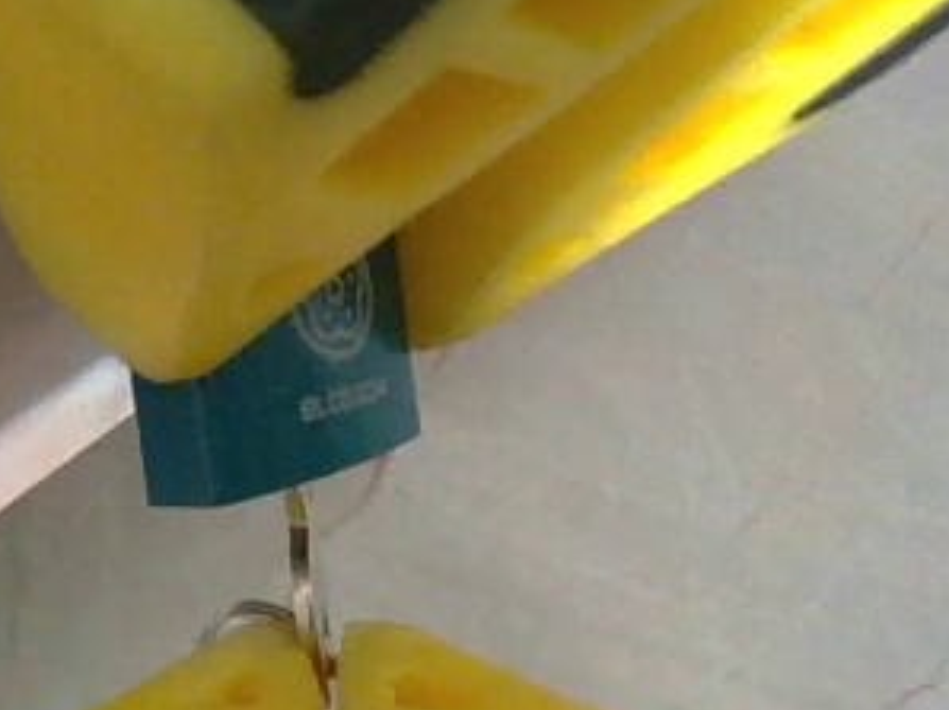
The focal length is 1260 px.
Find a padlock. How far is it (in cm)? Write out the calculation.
Location: (285, 421)
Edges: (145, 476), (403, 338)
Size in pixels = √((403 − 145)² + (476 − 338)²) = 293 px
True size ≈ 2.0 cm
Distance = focal length × true size ÷ size in pixels = 1260 × 2.0 ÷ 293 = 8.6 cm
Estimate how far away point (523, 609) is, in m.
0.159
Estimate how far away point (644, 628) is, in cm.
15.9
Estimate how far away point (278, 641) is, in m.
0.087
